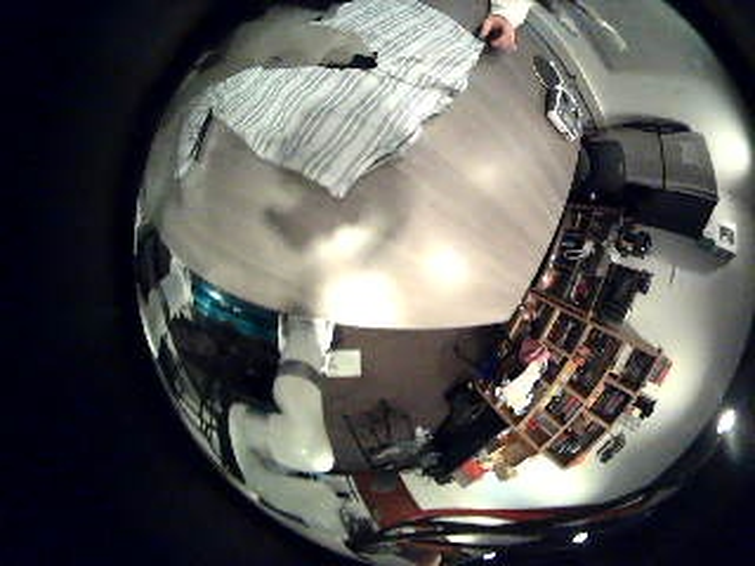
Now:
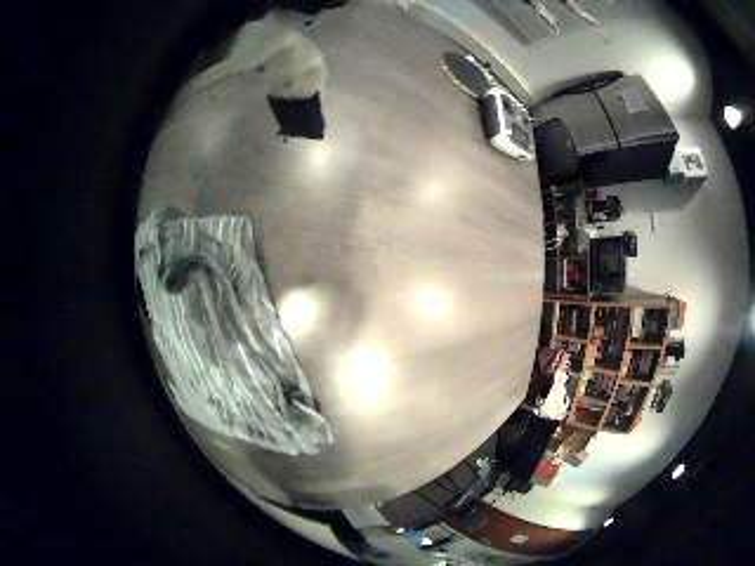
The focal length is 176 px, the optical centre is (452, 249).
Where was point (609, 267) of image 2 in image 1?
[618, 295]
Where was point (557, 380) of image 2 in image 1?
[529, 372]
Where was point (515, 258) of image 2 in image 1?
[540, 188]
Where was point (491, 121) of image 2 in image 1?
[551, 102]
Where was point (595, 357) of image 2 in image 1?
[571, 375]
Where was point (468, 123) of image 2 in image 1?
[536, 100]
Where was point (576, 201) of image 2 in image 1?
[612, 227]
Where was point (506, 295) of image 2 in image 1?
[526, 203]
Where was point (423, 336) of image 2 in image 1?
[475, 173]
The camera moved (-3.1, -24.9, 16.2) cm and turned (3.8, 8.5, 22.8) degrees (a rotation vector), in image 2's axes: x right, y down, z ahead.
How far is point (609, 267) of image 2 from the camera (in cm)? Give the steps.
In image 1: (618, 295)
Lens distortion: too large to triangulate
Depth ≈ 145.5 cm
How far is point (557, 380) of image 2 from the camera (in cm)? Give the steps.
In image 1: (529, 372)
Lens distortion: too large to triangulate
Depth ≈ 98.8 cm
